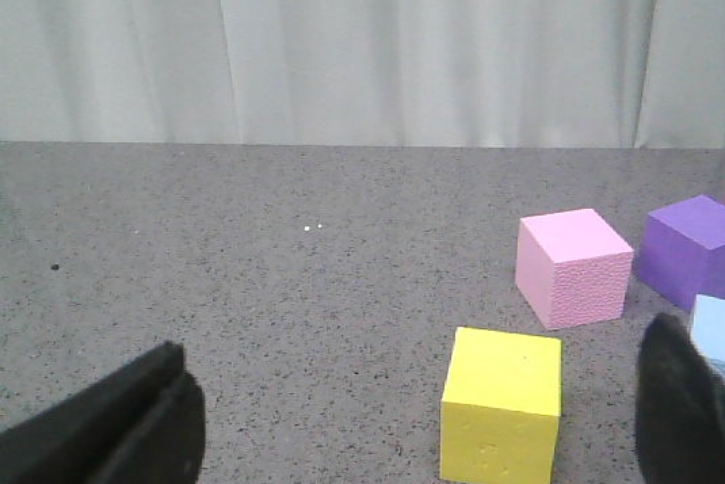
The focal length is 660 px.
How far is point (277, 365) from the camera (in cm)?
44.8
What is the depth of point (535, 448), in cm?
34.5
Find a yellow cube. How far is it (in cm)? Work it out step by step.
Pixel: (502, 396)
Opposite edges: (443, 401), (558, 417)
Span in the image = sqrt((558 - 443)^2 + (417 - 401)^2) = 116 px
Physical span ≈ 5.8 cm
Depth = focal length * physical span / span in the image = 660 * 5.8 / 116 = 33.0 cm
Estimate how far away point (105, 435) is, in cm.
7.6
